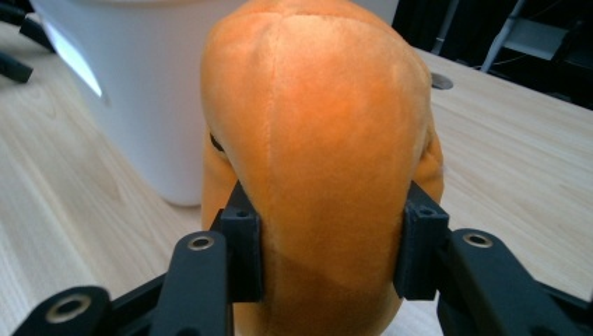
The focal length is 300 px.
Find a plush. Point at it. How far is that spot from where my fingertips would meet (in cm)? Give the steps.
Where the fingertips would meet: pixel (319, 191), depth ≈ 11.2 cm
Plush: pixel (315, 79), depth ≈ 6.8 cm
Forward = object depth − fingertip depth = 6.8 − 11.2 = -4.4 cm
Right of the fingertips ≈ -0.5 cm
Down from the fingertips ≈ -2.8 cm
Distance = √(forward² + right² + down²) = √((-4.4)² + (-0.5)² + (-2.8)²) = 5.2 cm
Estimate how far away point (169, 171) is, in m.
0.194
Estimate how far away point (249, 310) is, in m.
0.085
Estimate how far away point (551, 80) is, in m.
1.668
